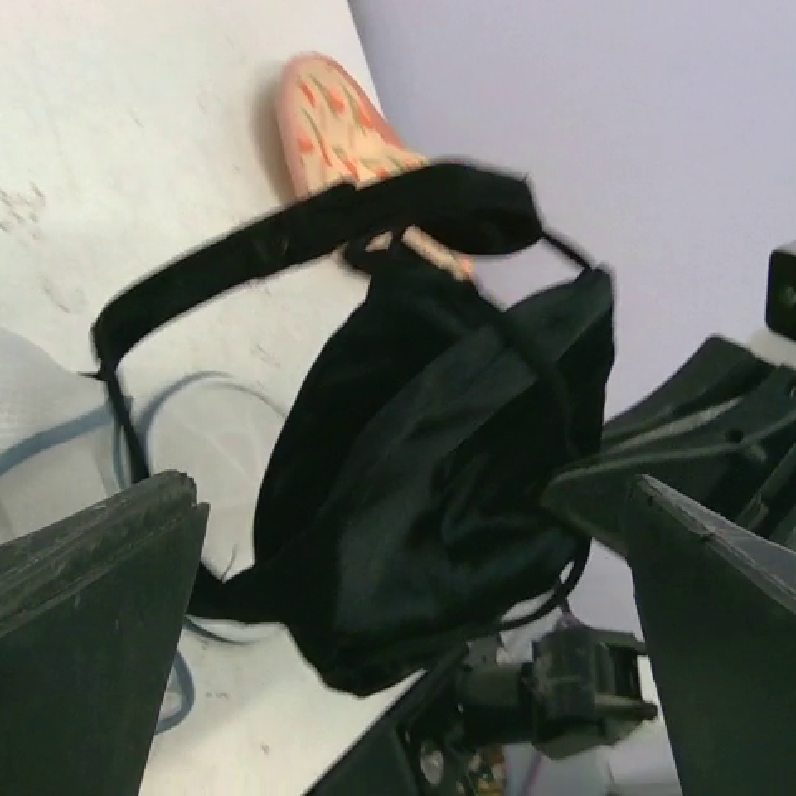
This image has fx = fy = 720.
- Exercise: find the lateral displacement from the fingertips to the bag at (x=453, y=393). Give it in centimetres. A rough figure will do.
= right by 1
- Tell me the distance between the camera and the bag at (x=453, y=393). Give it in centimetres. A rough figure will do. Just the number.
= 20
